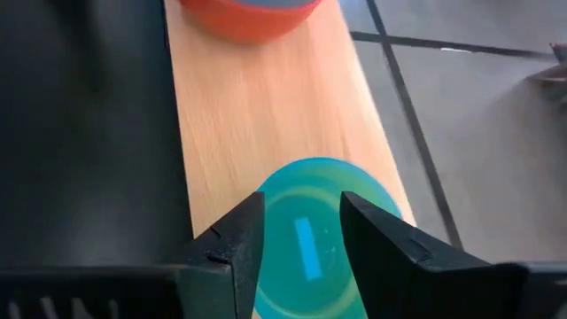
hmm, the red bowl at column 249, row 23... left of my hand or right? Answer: left
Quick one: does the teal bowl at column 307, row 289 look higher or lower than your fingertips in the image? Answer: Lower
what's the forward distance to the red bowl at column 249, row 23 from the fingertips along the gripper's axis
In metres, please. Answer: 0.152
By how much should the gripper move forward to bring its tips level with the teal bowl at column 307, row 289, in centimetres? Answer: 7.3
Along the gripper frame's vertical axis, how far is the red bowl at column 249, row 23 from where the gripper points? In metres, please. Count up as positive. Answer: 0.077
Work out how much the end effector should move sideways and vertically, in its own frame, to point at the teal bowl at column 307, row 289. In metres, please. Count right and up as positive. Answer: (0.008, -0.111)
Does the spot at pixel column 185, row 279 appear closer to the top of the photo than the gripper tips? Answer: No
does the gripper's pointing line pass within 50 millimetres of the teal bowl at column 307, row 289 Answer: No
